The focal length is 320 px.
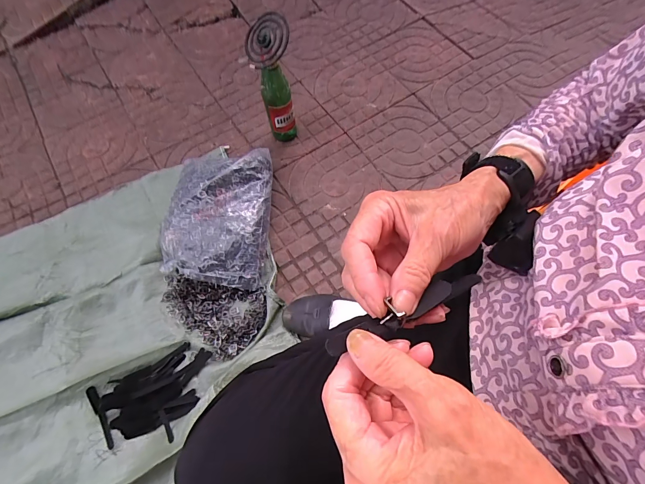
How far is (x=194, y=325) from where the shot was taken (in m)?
0.698

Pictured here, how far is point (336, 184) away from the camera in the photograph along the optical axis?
854 mm

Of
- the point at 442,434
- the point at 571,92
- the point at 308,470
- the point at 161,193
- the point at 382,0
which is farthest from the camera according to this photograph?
the point at 382,0

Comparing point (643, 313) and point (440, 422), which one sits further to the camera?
point (643, 313)

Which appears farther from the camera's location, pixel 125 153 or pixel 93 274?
pixel 125 153

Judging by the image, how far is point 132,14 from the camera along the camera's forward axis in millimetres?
1032

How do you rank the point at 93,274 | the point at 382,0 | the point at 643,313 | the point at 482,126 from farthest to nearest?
the point at 382,0 > the point at 482,126 > the point at 93,274 > the point at 643,313

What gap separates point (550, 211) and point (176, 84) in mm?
1041

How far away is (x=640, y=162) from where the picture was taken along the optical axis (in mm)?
194

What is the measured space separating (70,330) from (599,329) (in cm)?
85.7

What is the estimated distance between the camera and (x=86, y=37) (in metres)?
1.052

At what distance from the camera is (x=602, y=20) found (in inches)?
46.27

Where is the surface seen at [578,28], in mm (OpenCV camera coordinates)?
(902, -752, 1137)

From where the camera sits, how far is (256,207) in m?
0.760

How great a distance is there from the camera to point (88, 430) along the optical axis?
2.004ft

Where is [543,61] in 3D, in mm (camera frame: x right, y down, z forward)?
(702, -572, 1026)

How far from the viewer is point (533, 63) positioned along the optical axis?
103.0cm

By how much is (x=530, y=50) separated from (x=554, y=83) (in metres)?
0.164

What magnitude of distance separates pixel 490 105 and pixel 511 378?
36.71 inches

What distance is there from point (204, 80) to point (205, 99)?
0.073m

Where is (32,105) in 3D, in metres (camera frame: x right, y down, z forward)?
(-0.858, -0.404, 0.955)

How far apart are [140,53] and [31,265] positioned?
70.7 cm

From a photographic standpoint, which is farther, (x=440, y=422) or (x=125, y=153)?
(x=125, y=153)
